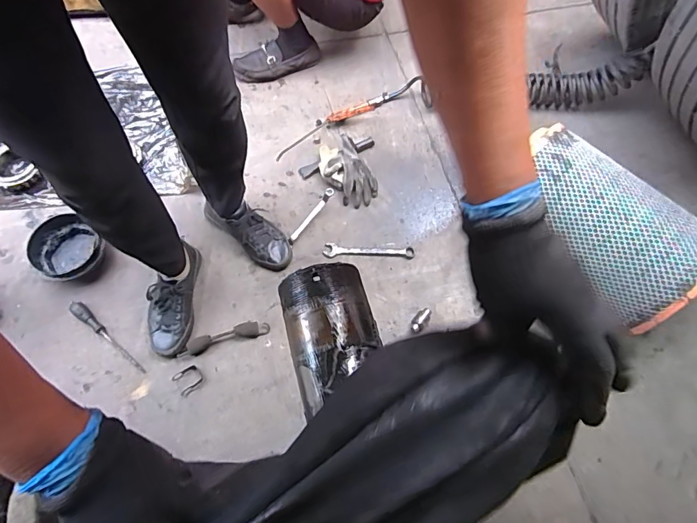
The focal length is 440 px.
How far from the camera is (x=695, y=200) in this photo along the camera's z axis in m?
1.258

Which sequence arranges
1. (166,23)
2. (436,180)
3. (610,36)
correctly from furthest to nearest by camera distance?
(610,36), (436,180), (166,23)

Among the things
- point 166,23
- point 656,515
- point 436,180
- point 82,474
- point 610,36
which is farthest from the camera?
point 610,36

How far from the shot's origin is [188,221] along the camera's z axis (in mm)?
1127

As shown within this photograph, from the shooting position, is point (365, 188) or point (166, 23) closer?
point (166, 23)

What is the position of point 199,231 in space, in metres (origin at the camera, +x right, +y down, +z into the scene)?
(-0.385, -0.078, 1.113)

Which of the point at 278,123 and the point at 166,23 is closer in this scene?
the point at 166,23

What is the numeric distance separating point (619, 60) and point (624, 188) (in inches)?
24.34

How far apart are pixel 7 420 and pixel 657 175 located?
155.4 cm

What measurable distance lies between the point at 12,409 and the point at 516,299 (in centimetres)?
32.5

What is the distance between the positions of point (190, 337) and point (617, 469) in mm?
936

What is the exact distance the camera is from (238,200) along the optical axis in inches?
39.74

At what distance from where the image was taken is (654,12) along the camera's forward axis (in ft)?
3.573

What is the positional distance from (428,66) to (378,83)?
1.111 m

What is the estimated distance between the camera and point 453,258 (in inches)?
43.27

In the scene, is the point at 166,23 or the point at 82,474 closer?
the point at 82,474

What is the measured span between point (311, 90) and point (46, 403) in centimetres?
121.1

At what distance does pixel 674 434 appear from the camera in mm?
985

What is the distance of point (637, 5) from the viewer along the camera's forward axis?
112.5 cm

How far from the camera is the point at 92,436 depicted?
0.260m

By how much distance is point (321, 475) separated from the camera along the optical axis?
292 millimetres

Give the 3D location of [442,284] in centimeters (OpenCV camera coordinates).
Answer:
(22.5, 5.5, 107.7)

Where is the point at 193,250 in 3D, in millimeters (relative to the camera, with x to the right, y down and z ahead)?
(-369, -28, 1020)
